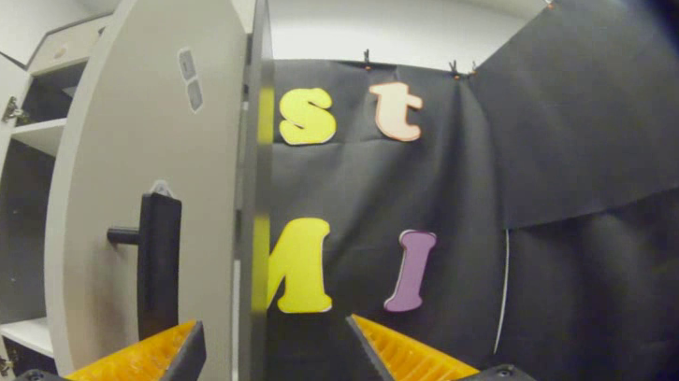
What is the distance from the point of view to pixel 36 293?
1.184ft

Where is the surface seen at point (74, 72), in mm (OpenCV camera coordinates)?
(-503, -291, 376)

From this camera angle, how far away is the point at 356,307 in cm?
82.9

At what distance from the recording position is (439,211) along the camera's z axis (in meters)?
0.929

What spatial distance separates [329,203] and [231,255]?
563 mm

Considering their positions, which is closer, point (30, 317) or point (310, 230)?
point (30, 317)

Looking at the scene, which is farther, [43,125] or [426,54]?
[426,54]

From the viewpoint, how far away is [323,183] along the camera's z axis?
0.892 meters

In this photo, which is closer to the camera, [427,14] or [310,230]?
[310,230]

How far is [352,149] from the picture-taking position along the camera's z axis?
3.070 ft

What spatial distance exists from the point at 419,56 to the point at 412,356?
1.349m

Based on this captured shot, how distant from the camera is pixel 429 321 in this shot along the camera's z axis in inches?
33.26

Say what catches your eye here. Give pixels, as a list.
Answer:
- dark handle (157, 263)

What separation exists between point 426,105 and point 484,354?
3.327 ft

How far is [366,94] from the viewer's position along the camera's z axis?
103.2 cm

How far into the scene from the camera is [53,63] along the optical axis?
33.1 centimetres

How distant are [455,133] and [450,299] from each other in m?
0.630

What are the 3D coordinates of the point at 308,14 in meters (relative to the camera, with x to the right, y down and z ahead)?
(-0.103, -1.140, 1.433)
